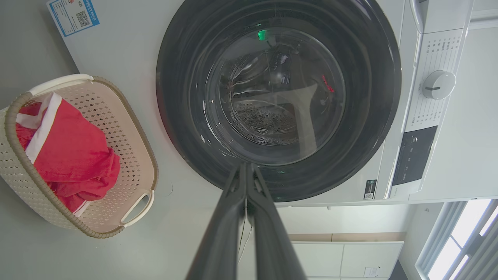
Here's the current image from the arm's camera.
depth order the point at (189, 67) vs the cream basket at (128, 128) - farther:
cream basket at (128, 128)
straight-line distance the cream basket at (128, 128) to the white washing machine at (396, 128) (centimetres):
57.4
estimated depth of the point at (125, 18) (centimetres):
34.6
the point at (348, 186) depth (from camera) (centimetres):
45.5
